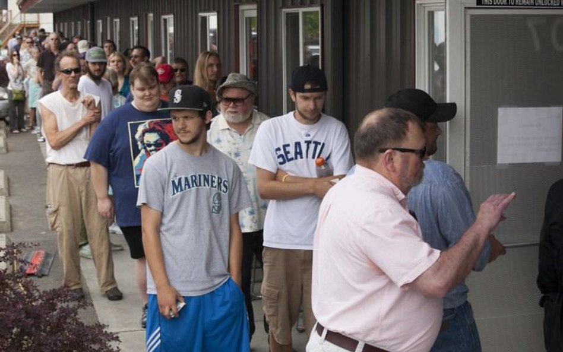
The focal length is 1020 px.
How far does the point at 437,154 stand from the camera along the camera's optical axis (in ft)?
24.2

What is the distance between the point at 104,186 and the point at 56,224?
1.15m

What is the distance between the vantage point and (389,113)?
11.6 ft

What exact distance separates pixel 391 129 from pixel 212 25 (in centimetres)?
1094

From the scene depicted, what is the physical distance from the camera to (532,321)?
5934mm

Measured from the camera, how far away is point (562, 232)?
5148 millimetres

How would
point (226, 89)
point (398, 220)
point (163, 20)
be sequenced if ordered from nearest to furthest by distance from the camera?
point (398, 220) < point (226, 89) < point (163, 20)

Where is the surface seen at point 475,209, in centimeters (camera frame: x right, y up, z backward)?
(109, -19, -572)

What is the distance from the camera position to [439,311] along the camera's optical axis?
3516 mm

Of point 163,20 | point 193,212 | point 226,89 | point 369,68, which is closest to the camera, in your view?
point 193,212

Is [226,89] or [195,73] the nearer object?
[226,89]

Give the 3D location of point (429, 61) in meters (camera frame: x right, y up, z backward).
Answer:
(1.16, 0.90, -7.96)

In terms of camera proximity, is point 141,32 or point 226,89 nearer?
point 226,89

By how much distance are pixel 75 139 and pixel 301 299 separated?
284 cm

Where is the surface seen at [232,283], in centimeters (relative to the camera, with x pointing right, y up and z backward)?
(-25, -54, -514)

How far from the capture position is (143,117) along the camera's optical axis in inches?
277

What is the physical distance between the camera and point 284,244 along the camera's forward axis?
5.91 metres

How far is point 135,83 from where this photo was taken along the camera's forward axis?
696 centimetres

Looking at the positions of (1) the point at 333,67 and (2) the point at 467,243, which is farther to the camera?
(1) the point at 333,67

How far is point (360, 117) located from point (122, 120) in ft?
8.73

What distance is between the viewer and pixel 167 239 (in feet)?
16.4

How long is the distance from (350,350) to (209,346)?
1.68 metres

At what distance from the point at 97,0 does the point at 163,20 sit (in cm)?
854
